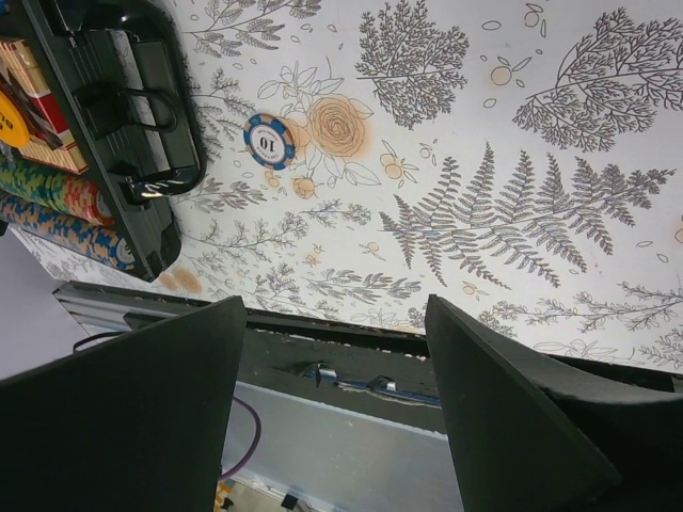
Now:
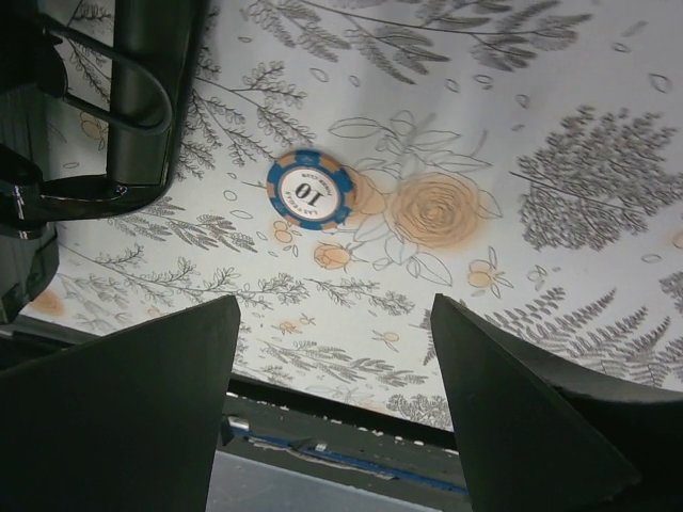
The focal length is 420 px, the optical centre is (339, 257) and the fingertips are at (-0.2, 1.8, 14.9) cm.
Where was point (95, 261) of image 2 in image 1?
[201, 241]
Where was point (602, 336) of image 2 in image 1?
[514, 192]
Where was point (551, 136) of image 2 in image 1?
[361, 42]
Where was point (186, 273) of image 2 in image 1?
[242, 232]
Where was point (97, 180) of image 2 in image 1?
[168, 171]
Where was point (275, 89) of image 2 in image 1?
[225, 84]
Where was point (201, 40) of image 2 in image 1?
[184, 73]
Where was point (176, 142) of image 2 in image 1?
[198, 137]
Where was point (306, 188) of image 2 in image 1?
[264, 141]
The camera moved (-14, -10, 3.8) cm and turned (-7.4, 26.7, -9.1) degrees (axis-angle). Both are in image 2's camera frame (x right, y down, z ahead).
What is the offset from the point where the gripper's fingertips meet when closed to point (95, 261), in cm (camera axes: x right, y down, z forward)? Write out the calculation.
Same point in image 1: (201, 241)
Lens distortion: small
With the camera's turn undone = (201, 241) rotated by (7.4, -26.7, 9.1) degrees = (-73, 121)
Shift in x = -73 - 95 = -168 px
Pixels from centre = -73 - 339 = -412 px
Depth = (focal length · move right - pixels from centre · move ahead) / shift = (420 · (-14) - (-412) · 3.8) / (-168) = (-5880 - (-1565.6)) / (-168) = -4314.4 / (-168) = 25.7 cm
Right of the camera ≈ -15.1 cm
Down from the camera ≈ 0.3 cm
Offset = (right, down, depth) - fingertips = (-15.1, 0.3, 25.7) - (-0.2, 1.8, 14.9) = (-14.9, -1.5, 10.8) cm
Would closing now pinch that exact spot? no
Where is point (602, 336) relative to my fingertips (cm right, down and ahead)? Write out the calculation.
Same point in image 1: (514, 192)
Lens distortion: small
With the camera's turn undone = (514, 192) rotated by (7.4, -26.7, 9.1) degrees = (323, 154)
Shift in x = 323 - 602 = -279 px
Pixels from centre = 323 - 339 = -16 px
Depth = (focal length · move right - pixels from centre · move ahead) / shift = (420 · (-14) - (-16) · 3.8) / (-279) = (-5880 - (-60.8)) / (-279) = -5819.2 / (-279) = 20.9 cm
Right of the camera ≈ 13.3 cm
Down from the camera ≈ 4.0 cm
Offset = (right, down, depth) - fingertips = (13.3, 4.0, 20.9) - (-0.2, 1.8, 14.9) = (13.5, 2.2, 6.0) cm
Would closing now pinch that exact spot? no
